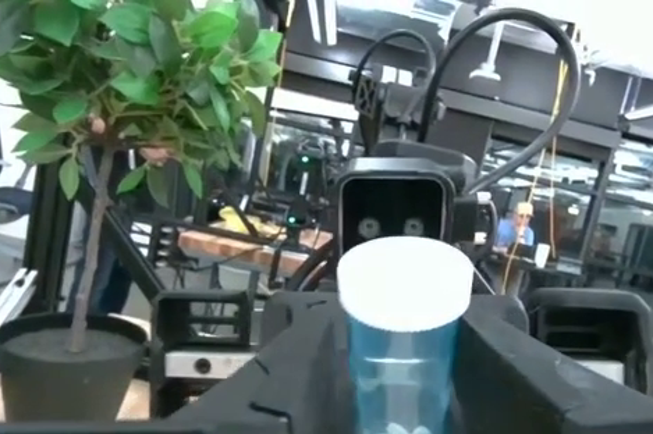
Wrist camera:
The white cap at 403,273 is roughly 2.6 centimetres across.
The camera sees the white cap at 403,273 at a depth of 8.9 centimetres.
